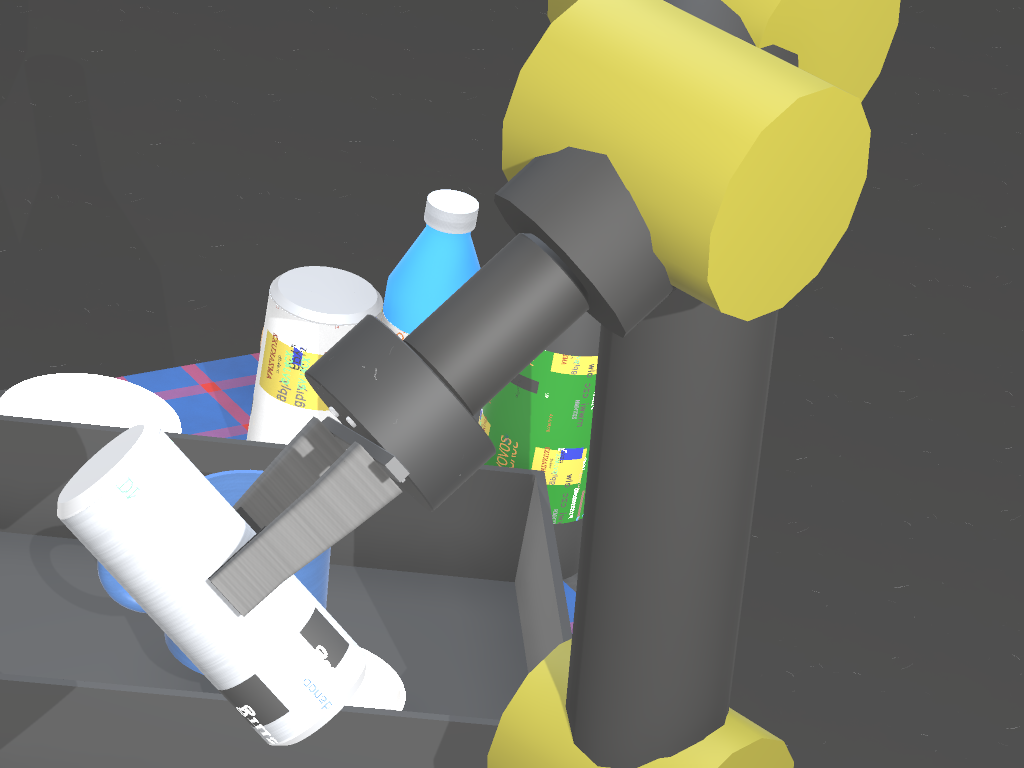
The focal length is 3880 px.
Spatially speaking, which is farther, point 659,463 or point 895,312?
point 895,312

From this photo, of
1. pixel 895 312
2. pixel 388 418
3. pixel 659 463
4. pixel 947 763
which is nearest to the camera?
pixel 388 418

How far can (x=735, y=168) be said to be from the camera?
4.915ft

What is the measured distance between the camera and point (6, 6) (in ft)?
16.033

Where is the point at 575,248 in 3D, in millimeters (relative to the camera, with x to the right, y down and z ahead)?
(25, -53, 1524)

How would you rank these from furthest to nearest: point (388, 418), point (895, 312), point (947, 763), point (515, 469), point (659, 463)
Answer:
point (895, 312) > point (947, 763) > point (515, 469) > point (659, 463) > point (388, 418)

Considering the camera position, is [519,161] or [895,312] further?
[895,312]

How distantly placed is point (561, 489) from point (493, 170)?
2.527 meters

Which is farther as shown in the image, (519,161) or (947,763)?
(947,763)

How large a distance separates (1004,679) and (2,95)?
1.497 meters

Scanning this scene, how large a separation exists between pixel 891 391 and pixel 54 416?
86.67 inches

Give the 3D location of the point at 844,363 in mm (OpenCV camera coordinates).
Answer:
(378, -23, 4418)

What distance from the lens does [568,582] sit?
7.343 feet

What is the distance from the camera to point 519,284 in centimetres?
154.0

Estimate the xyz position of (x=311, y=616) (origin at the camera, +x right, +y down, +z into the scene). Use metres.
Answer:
(-0.079, 0.092, 1.535)

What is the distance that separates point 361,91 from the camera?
484.2cm

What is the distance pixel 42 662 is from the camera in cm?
206.9

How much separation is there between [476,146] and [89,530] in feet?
10.722

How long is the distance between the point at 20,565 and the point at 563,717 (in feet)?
1.384

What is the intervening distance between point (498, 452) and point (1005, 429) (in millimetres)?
2217

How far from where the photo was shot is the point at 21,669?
2.060m

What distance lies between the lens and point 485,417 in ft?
7.230

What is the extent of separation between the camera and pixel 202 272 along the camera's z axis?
14.279 ft
